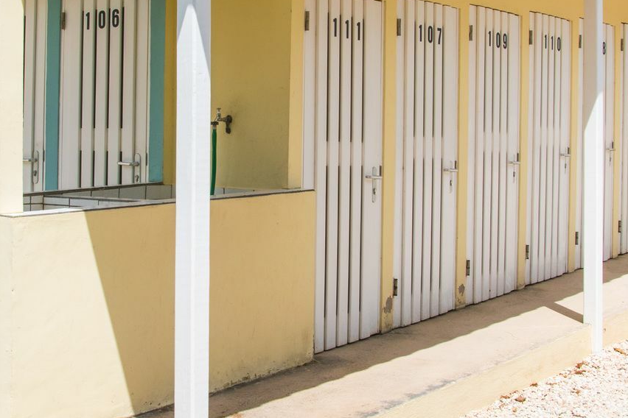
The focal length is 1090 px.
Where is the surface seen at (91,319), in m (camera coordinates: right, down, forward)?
(-1.06, 0.52, 5.17)

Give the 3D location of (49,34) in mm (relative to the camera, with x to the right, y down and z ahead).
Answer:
(-1673, -1102, 6772)

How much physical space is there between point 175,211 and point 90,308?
697 millimetres

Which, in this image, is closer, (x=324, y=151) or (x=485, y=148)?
(x=324, y=151)

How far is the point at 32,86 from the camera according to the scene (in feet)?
22.2

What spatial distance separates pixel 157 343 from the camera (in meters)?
5.56

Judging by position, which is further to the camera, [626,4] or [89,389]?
[626,4]

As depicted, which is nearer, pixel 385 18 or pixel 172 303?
pixel 172 303

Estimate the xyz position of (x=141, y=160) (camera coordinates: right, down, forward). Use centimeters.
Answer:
(-105, -30, 661)

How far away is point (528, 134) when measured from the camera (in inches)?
363

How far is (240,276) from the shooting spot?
5903 mm

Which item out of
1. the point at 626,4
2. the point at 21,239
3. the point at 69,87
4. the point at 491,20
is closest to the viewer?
the point at 21,239

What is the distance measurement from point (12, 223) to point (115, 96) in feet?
6.31

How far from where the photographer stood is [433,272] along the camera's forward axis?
316 inches

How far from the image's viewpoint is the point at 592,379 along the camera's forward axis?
733 centimetres

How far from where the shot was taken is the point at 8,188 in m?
4.88

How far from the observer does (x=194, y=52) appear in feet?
14.2

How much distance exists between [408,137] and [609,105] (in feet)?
11.6

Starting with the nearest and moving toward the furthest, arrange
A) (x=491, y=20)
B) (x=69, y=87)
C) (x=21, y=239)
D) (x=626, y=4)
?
(x=21, y=239), (x=69, y=87), (x=491, y=20), (x=626, y=4)

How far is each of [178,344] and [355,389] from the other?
178 cm

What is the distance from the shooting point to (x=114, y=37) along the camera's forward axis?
6.49 metres

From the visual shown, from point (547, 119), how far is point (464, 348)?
316 centimetres

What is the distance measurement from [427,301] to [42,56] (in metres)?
3.25
